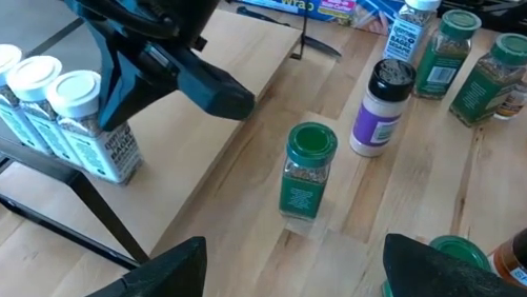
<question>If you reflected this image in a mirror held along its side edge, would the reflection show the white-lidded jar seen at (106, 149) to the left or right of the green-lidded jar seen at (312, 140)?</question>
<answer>right</answer>
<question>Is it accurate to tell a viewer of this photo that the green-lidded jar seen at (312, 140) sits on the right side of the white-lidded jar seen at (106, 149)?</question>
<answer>yes</answer>
